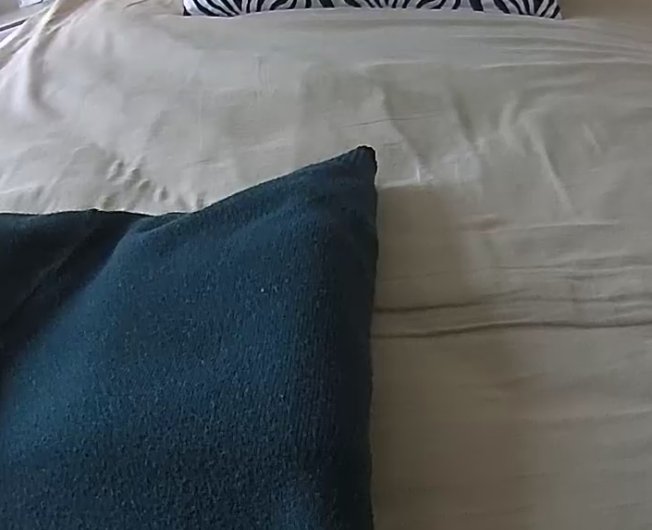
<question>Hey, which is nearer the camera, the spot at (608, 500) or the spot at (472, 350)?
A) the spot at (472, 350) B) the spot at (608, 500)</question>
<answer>B</answer>
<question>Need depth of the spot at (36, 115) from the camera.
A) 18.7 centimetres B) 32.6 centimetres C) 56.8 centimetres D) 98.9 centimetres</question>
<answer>C</answer>
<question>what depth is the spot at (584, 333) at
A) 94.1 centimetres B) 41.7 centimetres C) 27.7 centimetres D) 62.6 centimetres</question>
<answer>C</answer>
